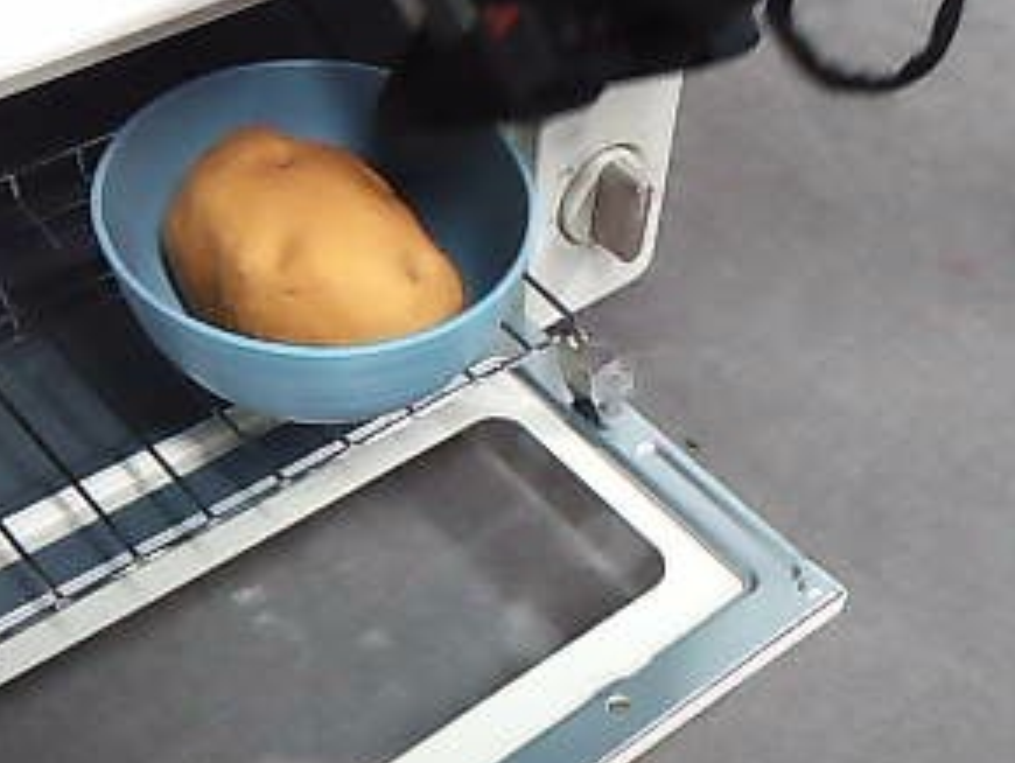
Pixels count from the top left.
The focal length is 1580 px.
The true width of the potato is 8.4 centimeters.
Measured across, the blue bowl comes to 12.0 centimeters.
Seen from the camera, the potato lies at a depth of 43.3 centimeters.
The potato at 288,243 and the blue bowl at 470,183 are 7.0 centimeters apart.
